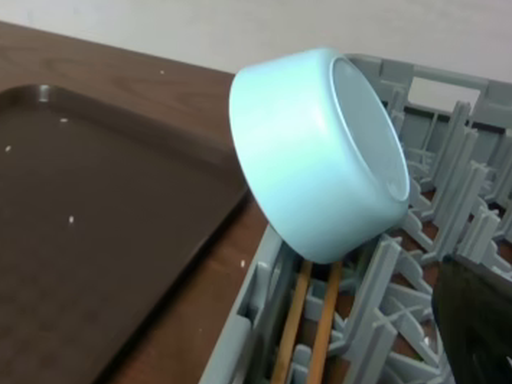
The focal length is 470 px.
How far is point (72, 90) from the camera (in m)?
0.568
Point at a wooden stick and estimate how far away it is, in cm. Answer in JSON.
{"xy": [284, 351], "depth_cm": 25.4}
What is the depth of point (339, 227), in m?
0.218
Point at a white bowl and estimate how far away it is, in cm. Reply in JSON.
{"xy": [313, 134], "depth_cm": 21.2}
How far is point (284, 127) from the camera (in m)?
0.217
